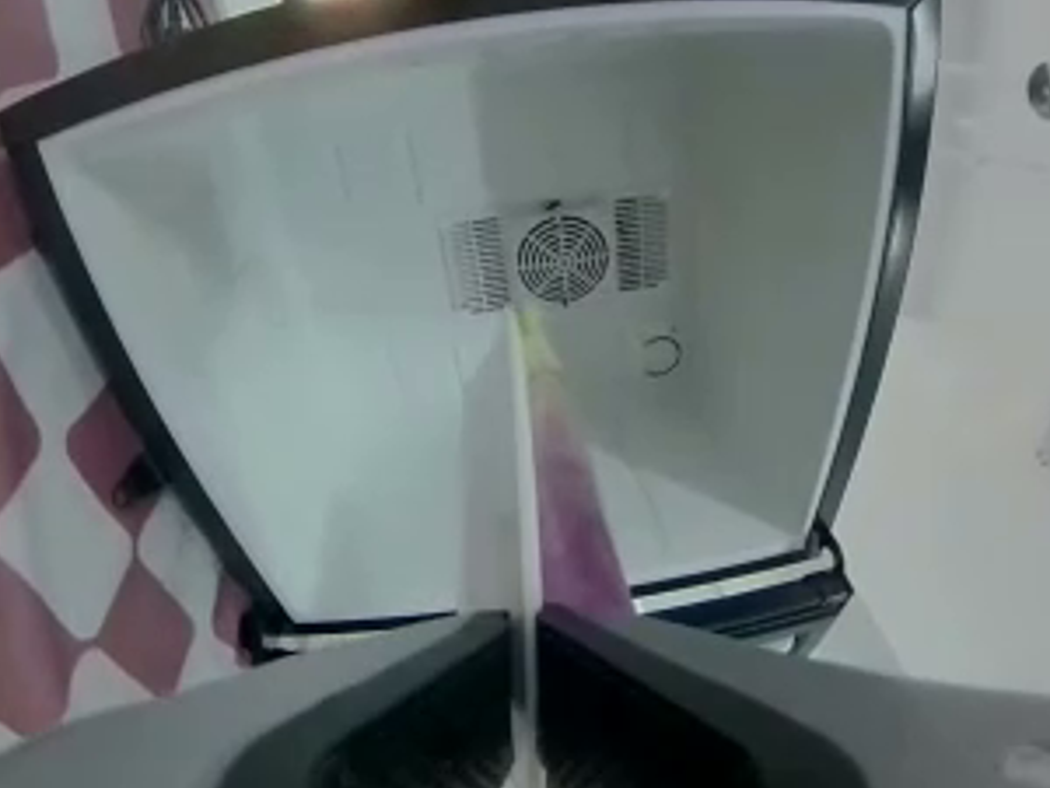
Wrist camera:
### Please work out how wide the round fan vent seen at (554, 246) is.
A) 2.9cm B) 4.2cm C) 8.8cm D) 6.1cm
C

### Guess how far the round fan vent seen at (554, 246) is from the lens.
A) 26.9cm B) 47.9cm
B

